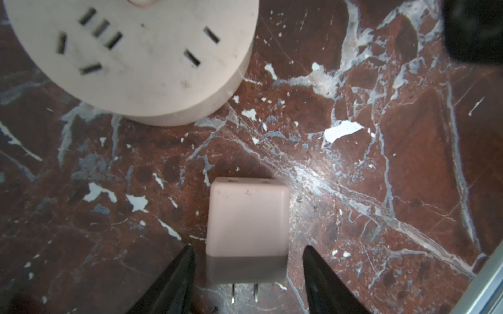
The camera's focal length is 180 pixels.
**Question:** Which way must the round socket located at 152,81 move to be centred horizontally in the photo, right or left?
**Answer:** right

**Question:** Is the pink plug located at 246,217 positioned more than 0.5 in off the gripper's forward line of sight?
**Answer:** Yep.

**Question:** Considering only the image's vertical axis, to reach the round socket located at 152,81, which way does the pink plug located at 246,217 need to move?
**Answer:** up

